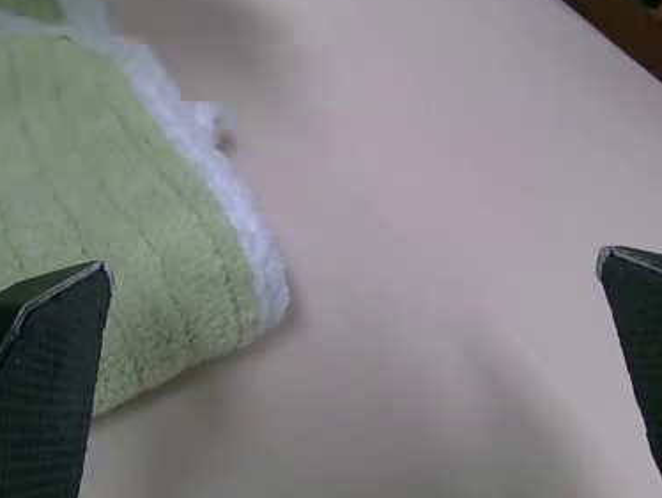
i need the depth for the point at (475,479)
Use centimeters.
The depth is 16.7 centimeters.
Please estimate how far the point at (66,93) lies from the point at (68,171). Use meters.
It comes to 0.033 meters.
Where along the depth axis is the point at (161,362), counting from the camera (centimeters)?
The point at (161,362) sits about 15.2 centimeters away.
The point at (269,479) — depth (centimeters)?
Approximately 15.0 centimeters.
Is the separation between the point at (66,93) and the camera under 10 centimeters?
No.
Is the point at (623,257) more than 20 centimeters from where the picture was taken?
No.
